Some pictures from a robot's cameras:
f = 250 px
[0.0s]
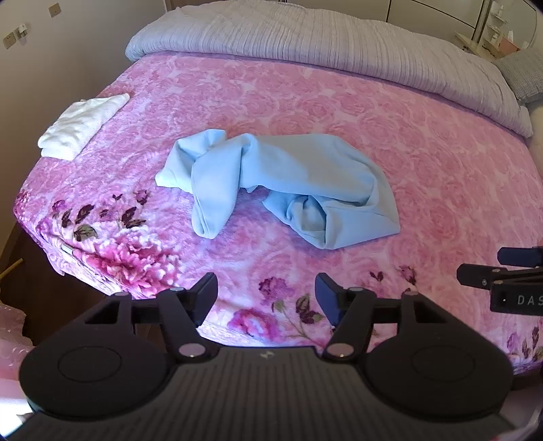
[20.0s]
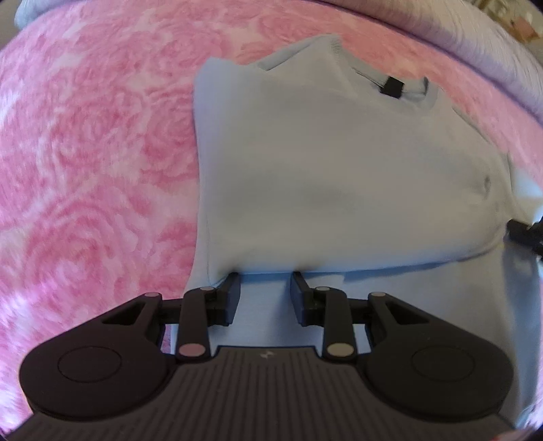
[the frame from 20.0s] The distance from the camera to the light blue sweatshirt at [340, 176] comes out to 182 mm.
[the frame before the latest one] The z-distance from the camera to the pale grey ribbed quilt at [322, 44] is 785 mm.
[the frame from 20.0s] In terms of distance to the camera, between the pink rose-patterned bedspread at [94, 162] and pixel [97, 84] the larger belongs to pixel [97, 84].
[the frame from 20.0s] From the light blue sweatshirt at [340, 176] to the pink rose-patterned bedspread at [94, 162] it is 211 mm.
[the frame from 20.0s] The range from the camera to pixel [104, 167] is 183 mm.
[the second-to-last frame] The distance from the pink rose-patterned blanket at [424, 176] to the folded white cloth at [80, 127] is 1057 mm.
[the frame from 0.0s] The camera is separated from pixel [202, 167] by 452 mm.
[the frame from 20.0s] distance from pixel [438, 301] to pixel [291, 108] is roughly 211 mm
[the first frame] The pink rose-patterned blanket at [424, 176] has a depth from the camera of 579 mm.
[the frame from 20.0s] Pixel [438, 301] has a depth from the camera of 173 mm.
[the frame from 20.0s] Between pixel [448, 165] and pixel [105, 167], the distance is 351 mm.
